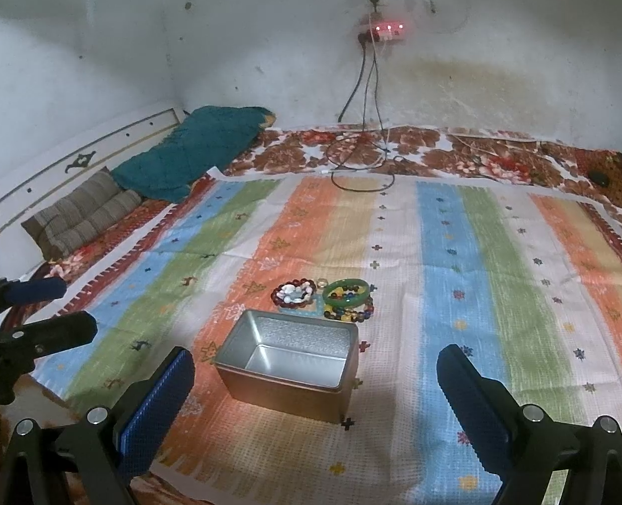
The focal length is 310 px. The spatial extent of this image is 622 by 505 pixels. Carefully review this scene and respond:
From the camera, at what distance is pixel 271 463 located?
254 mm

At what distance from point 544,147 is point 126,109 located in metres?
1.666

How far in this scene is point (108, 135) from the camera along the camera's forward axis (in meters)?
0.955

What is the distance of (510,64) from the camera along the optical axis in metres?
0.791

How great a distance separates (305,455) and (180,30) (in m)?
1.620

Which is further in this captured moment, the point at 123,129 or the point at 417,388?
the point at 123,129

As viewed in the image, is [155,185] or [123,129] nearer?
[155,185]

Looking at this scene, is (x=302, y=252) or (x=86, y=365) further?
(x=302, y=252)

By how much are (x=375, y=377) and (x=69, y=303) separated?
2.008ft

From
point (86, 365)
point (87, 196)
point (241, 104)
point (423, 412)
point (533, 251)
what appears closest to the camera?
point (423, 412)

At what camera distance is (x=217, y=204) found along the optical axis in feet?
2.662

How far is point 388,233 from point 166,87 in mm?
1286

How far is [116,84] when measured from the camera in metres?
0.950

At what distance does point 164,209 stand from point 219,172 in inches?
9.29

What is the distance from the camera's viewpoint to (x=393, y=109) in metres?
1.052

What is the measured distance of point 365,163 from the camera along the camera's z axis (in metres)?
0.933

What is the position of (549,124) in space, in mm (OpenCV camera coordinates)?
(916, -516, 846)

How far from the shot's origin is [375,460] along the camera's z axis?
246 millimetres

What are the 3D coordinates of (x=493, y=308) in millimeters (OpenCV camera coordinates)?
(277, 83, 402)

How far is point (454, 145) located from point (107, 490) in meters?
1.129

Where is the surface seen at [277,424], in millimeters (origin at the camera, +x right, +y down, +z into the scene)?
(-38, 188, 299)

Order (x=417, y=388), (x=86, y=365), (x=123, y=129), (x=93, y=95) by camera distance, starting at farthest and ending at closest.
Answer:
(x=123, y=129), (x=93, y=95), (x=86, y=365), (x=417, y=388)

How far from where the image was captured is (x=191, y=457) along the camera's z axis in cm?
25.6
